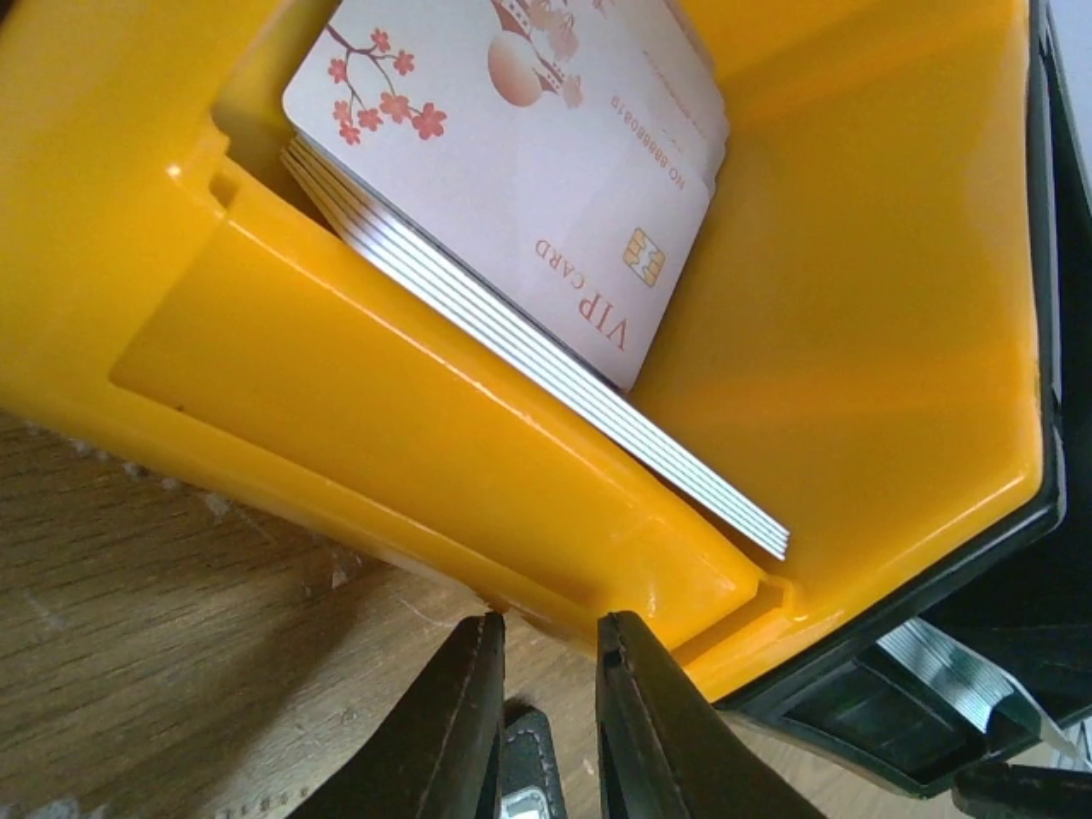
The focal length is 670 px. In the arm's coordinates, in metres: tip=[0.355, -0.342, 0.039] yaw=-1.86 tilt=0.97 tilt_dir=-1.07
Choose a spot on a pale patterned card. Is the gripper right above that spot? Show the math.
Pale patterned card: at (490, 118)
Going straight down, the gripper lands at: (548, 656)
Gap right in the image ~ -0.003 m
Gap up in the image ~ 0.088 m
Image right, in the arm's axes = (cos(yaw), sin(yaw)) = (cos(-1.86), sin(-1.86)) = (-0.285, -0.958)
Image up, in the arm's axes = (-sin(yaw), cos(yaw)) = (0.958, -0.285)
Move = gap right * image right + gap up * image up = -0.003 * (-0.285, -0.958) + 0.088 * (0.958, -0.285) = (0.085, -0.022) m
Goal = tip + move = (0.355, -0.342) + (0.085, -0.022) = (0.440, -0.364) m
Length of the move = sqrt(0.085**2 + (-0.022)**2) = 0.088 m
Lined up (within 0.02 m)? 0.088 >= 0.02, so no
